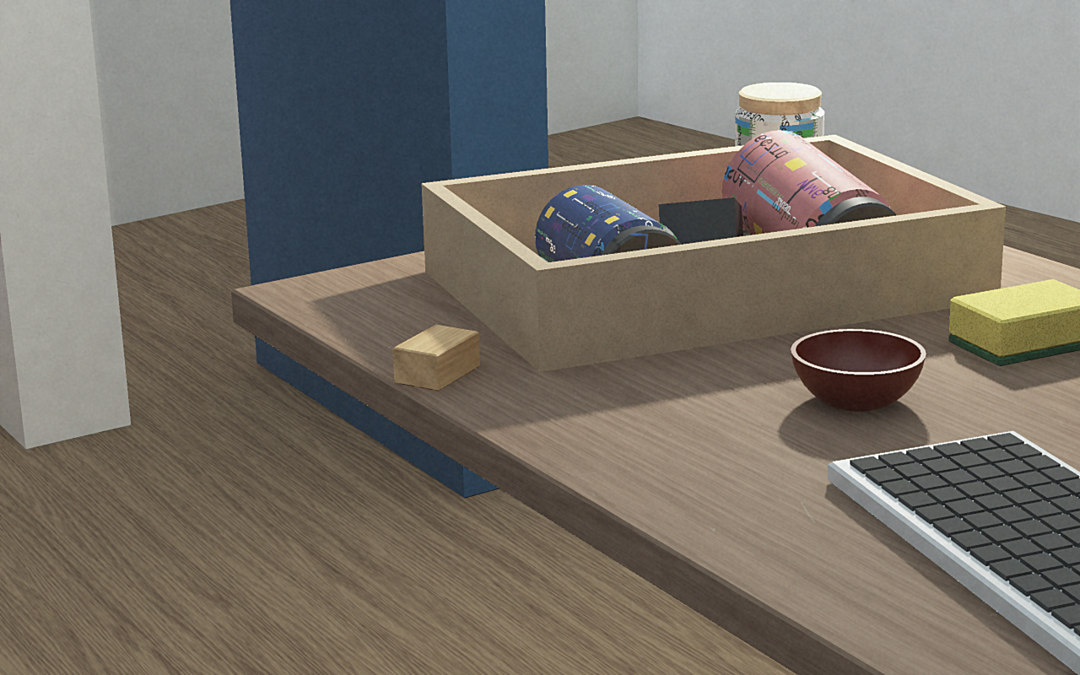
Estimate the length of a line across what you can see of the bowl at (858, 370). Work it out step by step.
Physical size ≈ 8.1 cm
Endpoints: (796, 370), (921, 370)
Apparent size = 921 − 796 = 125 px
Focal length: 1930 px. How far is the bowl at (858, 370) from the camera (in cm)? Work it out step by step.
Distance from the camera = focal length × physical size / apparent size = 1930 × 8.1 / 125 = 125.1 cm
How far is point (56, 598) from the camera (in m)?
3.101
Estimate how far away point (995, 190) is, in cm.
519.9
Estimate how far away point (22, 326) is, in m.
3.620
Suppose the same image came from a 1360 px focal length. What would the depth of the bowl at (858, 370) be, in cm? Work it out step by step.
Distance from the camera = focal length × physical size / apparent size = 1360 × 8.1 / 125 = 88.1 cm
